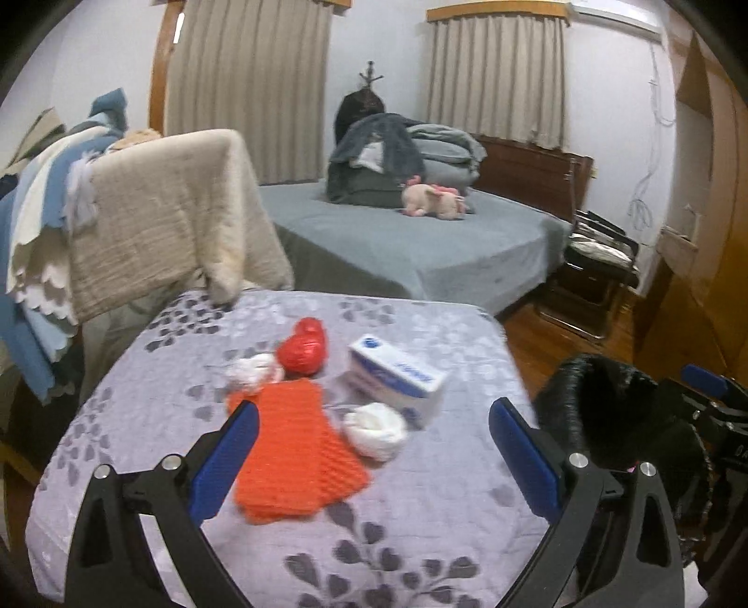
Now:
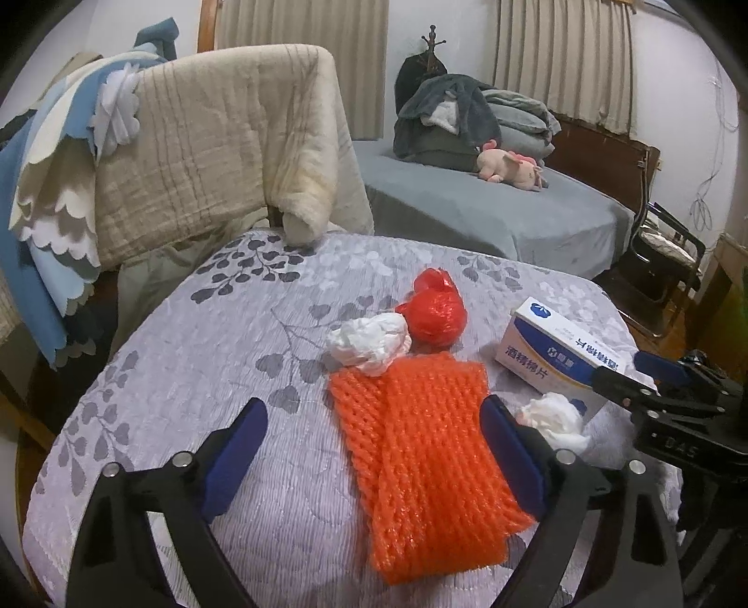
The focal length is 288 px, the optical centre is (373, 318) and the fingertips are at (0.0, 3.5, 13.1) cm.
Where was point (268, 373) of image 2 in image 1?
[194, 397]
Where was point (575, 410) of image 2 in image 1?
[393, 414]
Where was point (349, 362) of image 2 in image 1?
[237, 387]
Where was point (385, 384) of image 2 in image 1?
[257, 401]
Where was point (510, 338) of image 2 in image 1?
[353, 365]
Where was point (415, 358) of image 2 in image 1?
[279, 383]
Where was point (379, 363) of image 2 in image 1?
[252, 387]
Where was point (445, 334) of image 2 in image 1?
[303, 365]
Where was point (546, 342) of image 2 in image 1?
[373, 366]
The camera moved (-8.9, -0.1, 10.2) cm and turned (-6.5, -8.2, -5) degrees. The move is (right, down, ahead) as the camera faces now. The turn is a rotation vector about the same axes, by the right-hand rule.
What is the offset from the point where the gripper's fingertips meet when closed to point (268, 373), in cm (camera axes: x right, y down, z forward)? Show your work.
Same point in image 1: (194, 397)
Lens distortion: too large to triangulate
Depth ≈ 20.7 cm
Right of the camera ≈ -8.1 cm
Down from the camera ≈ 4.2 cm
From the fingertips = (right, down, depth) - fingertips = (-8.1, 4.2, 20.7) - (0.0, 3.5, 13.1) = (-8.1, 0.7, 7.6) cm
Between the fingers? no
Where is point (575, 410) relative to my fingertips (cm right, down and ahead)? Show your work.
Same point in image 1: (393, 414)
Lens distortion: too large to triangulate
Depth ≈ 14.7 cm
Right of the camera ≈ 13.2 cm
Down from the camera ≈ 6.0 cm
From the fingertips = (right, down, depth) - fingertips = (13.2, 6.0, 14.7) - (0.0, 3.5, 13.1) = (13.2, 2.5, 1.6) cm
Between the fingers? no
